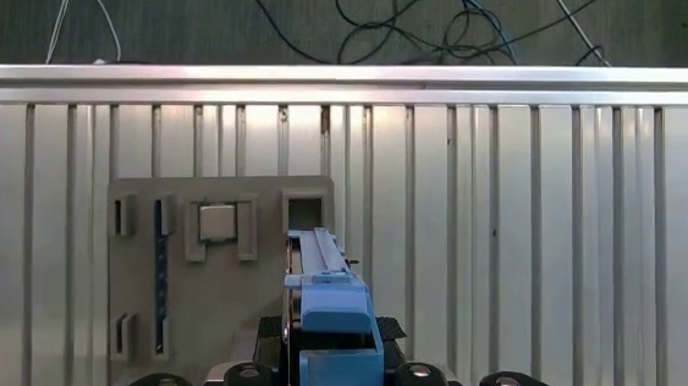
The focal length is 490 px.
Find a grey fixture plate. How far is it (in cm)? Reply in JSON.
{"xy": [218, 307], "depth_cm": 44.4}
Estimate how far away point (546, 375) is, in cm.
45.4
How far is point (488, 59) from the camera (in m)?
1.313
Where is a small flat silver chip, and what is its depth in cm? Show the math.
Pixel: (218, 221)
Edges: (218, 204), (218, 241)
Apparent size = 241 - 204 = 37 px
Real size: about 3.3 cm
Depth = focal length * real size / apparent size = 490 * 3.3 / 37 = 43.7 cm
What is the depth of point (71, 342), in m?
0.455
